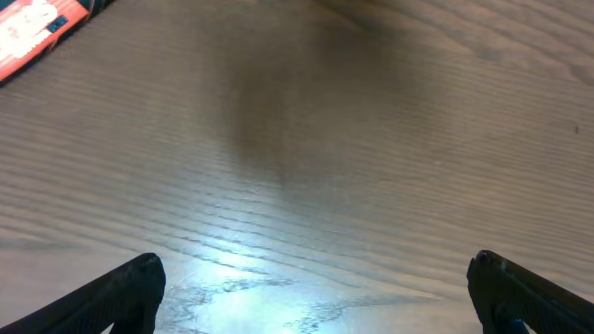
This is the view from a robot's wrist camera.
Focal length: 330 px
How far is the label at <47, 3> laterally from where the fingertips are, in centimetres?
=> left by 15.9 cm
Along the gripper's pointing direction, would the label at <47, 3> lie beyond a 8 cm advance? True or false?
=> true
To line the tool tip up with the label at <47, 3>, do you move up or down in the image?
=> up
